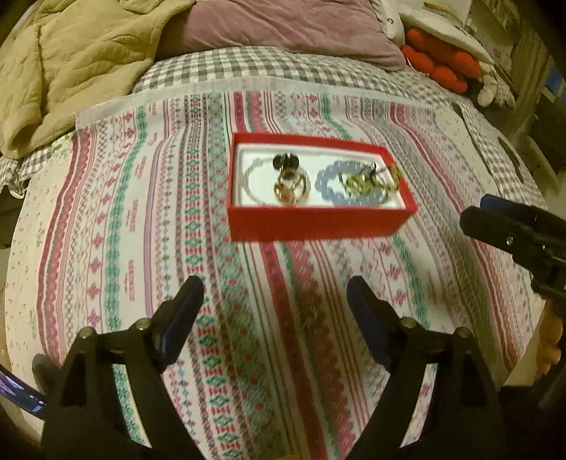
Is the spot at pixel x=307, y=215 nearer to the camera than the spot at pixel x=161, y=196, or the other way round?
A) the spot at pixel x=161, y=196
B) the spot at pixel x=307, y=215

B) the spot at pixel x=307, y=215

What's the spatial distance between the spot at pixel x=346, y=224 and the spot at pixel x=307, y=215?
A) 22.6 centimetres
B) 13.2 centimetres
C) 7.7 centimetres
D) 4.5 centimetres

D) 4.5 centimetres

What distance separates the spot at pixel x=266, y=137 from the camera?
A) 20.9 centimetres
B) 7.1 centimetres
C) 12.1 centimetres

A) 20.9 centimetres

